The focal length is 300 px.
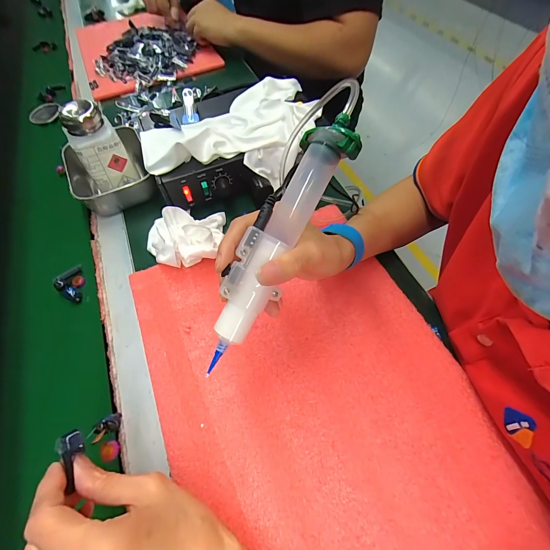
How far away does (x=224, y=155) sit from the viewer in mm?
366

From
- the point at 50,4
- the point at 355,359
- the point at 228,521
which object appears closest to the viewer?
the point at 228,521

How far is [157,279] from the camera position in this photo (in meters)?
0.342

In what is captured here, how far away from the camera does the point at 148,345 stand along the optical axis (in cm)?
30.0

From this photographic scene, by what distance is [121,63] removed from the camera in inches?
22.68

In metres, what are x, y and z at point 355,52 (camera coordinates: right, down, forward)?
(0.157, -0.437, 0.589)

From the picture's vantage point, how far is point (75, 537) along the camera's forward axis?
142mm

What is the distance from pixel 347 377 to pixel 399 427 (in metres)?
0.057

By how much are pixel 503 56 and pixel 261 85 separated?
0.382 metres

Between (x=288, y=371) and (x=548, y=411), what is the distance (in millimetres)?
188

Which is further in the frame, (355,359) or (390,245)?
(390,245)

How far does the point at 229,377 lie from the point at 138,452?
0.098m

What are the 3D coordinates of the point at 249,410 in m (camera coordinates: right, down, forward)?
(-0.023, 0.121, 0.267)

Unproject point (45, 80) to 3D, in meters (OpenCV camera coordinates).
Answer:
(-0.531, -0.449, 0.693)

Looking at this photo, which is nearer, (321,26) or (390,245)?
(390,245)

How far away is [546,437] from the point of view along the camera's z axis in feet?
0.654

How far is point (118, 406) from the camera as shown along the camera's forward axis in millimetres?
283

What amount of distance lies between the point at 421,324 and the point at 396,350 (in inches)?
1.56

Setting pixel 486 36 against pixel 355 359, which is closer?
pixel 355 359

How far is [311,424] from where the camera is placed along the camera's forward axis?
260 mm

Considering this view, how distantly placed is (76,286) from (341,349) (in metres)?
0.307

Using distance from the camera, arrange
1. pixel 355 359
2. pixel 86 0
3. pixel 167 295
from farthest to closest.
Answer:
1. pixel 86 0
2. pixel 167 295
3. pixel 355 359

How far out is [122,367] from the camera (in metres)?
0.299
